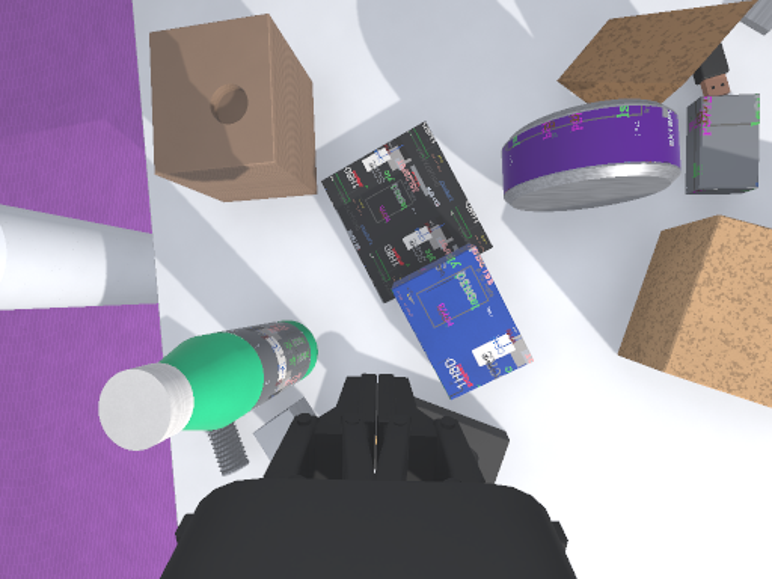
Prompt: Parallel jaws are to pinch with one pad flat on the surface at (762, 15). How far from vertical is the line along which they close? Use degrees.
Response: 1 deg.

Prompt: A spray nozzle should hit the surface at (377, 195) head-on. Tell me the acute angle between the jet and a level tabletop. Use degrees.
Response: 90 deg.

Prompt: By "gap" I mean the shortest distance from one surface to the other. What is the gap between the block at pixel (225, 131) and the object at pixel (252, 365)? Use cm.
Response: 8.9 centimeters.

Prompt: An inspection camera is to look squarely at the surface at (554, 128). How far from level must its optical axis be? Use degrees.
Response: 56 deg.

